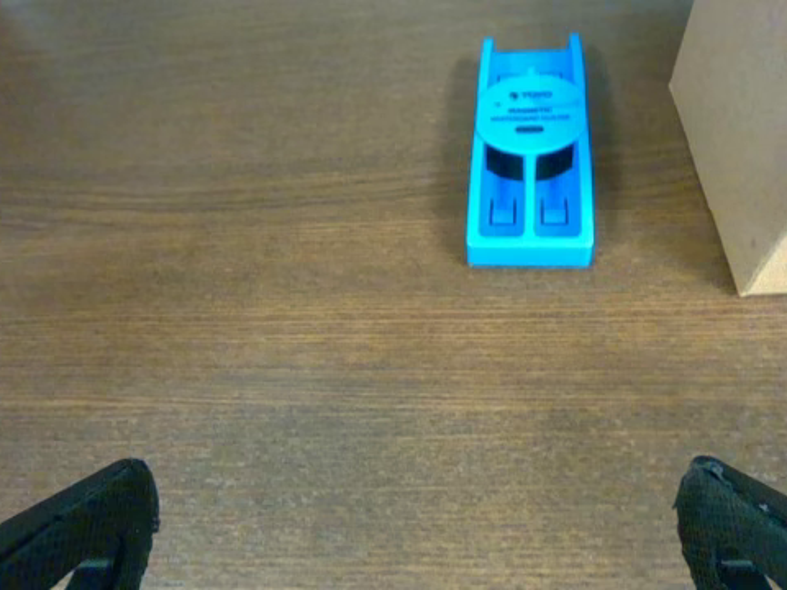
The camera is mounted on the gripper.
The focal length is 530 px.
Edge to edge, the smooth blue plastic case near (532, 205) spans 5.2 cm.
